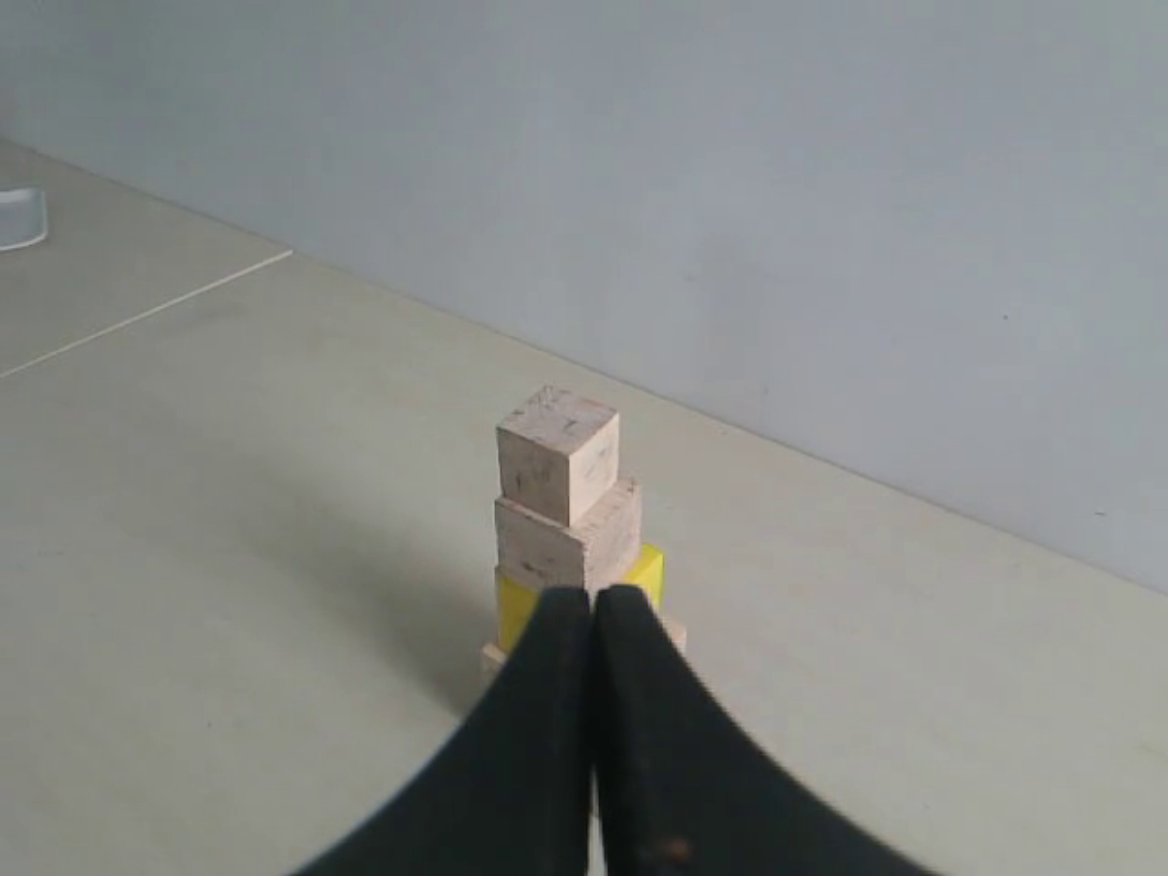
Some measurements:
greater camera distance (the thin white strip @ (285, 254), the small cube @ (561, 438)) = The thin white strip
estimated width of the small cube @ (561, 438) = 61 millimeters
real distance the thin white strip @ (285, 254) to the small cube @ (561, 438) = 770 millimeters
